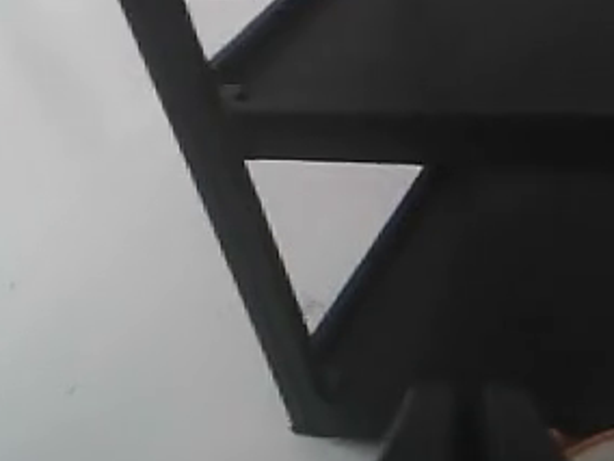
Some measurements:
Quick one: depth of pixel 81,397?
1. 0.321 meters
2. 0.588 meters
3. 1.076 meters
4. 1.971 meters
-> 2
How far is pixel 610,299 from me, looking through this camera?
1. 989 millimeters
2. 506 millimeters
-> 2
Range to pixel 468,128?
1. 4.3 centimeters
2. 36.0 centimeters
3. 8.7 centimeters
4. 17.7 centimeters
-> 2
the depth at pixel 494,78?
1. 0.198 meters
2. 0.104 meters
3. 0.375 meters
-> 3
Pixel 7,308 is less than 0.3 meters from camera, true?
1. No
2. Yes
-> 1
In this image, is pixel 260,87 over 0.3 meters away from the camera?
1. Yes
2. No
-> 1
